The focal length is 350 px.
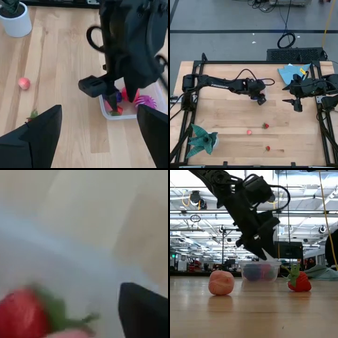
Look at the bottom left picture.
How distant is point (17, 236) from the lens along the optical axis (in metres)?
0.183

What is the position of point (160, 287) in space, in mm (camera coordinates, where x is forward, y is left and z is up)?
(196, -39, -18)

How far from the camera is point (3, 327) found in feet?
0.480

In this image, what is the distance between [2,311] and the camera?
0.148 m

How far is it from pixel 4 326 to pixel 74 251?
0.201 ft

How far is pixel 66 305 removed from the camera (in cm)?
18.0

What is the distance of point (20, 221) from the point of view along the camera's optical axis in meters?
0.186

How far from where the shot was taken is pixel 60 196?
19.6cm

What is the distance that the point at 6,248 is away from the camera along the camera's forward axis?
18.0 cm

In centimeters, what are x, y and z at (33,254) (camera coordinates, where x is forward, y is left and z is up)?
(18.3, 2.7, 0.0)

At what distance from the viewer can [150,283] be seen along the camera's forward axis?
0.195 metres

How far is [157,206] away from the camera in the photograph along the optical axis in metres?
0.209

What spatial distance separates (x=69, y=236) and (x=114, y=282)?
3.4 cm

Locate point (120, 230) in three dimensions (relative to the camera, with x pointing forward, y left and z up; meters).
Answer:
(0.199, -0.019, 0.014)

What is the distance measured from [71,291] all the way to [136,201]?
0.066 m

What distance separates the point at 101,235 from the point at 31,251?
0.132 ft
